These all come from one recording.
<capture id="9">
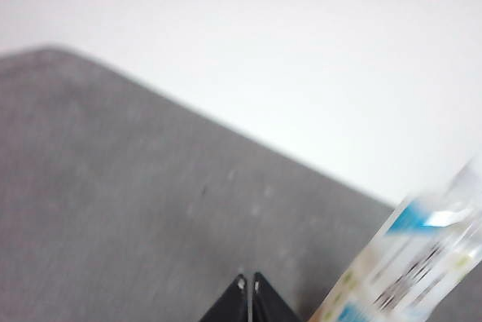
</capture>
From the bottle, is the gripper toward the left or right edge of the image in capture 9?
left
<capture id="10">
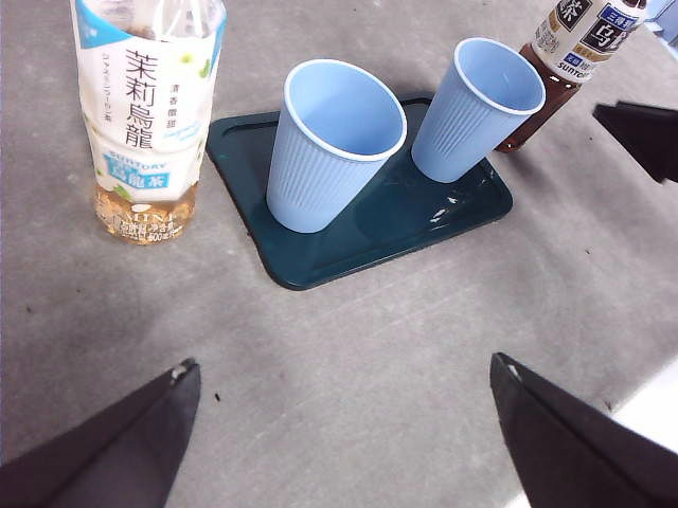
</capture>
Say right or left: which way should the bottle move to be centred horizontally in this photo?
right
